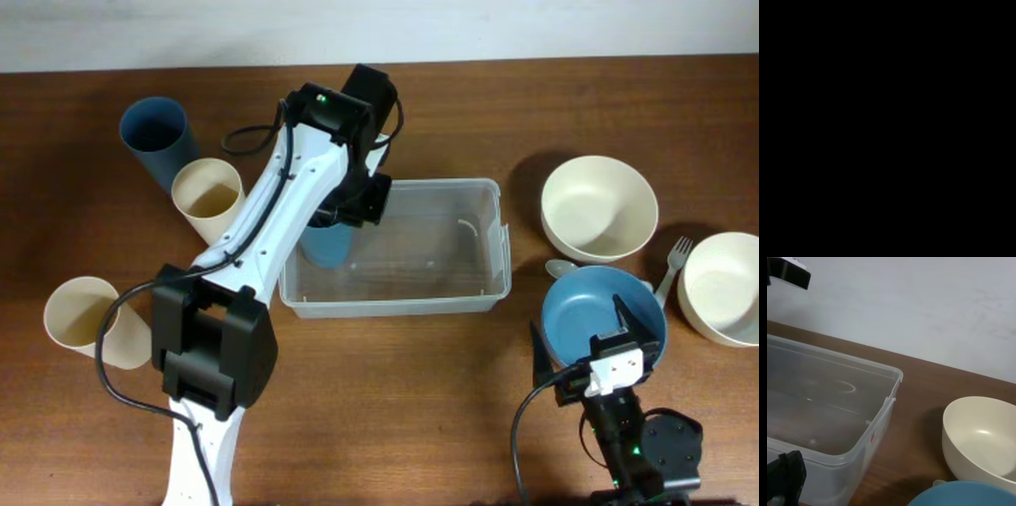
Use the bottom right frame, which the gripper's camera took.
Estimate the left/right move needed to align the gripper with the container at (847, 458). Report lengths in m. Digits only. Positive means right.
-0.055
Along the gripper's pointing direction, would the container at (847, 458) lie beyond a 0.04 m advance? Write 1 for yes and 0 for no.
1
